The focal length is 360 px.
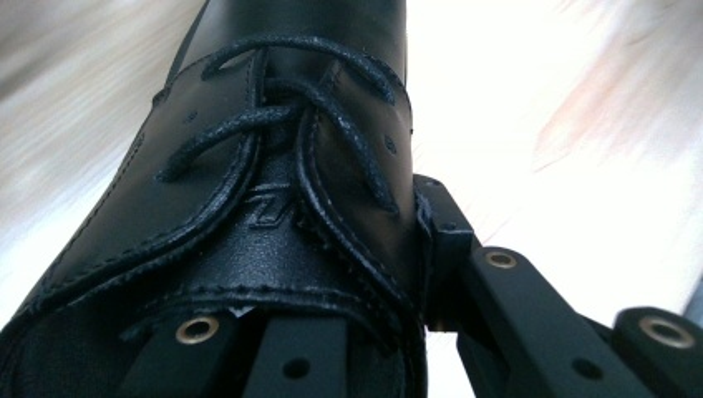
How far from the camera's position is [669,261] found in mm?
220

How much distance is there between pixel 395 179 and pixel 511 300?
1.37 inches

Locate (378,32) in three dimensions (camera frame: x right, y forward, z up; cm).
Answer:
(0.9, 12.6, 5.8)

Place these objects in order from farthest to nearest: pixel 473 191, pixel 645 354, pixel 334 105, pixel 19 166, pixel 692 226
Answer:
1. pixel 692 226
2. pixel 473 191
3. pixel 19 166
4. pixel 334 105
5. pixel 645 354

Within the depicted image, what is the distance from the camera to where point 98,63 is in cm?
16.6

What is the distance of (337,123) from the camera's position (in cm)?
7.6

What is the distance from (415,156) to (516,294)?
0.134 metres

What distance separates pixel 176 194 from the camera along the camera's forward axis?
0.067m

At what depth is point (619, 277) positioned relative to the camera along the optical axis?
21.0 centimetres

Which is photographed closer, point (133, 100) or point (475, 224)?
point (133, 100)

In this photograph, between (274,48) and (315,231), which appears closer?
(315,231)

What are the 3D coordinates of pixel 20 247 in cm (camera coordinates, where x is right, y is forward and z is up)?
(-13.7, 14.8, -2.0)

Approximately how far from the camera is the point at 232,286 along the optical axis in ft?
0.198

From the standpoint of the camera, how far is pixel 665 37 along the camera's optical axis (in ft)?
0.818

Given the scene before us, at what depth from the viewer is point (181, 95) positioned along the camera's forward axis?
0.087 metres

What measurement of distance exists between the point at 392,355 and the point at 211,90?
0.069 metres
